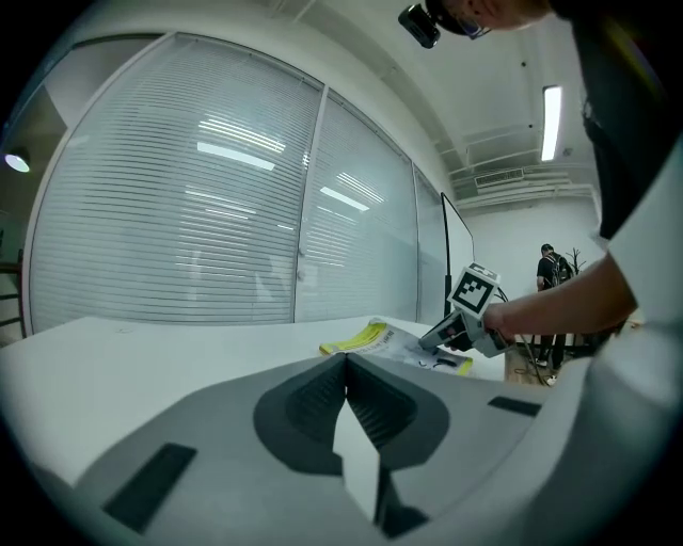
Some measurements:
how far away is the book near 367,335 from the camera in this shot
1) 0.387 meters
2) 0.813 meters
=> 1
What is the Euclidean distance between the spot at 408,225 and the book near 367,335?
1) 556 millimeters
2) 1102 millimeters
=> 2
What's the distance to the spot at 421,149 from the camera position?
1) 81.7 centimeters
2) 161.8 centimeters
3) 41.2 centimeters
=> 2
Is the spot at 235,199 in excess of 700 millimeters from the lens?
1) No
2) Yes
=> 1
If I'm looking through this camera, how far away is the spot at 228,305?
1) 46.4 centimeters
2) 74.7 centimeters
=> 1
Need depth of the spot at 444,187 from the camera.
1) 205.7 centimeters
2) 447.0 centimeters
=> 1
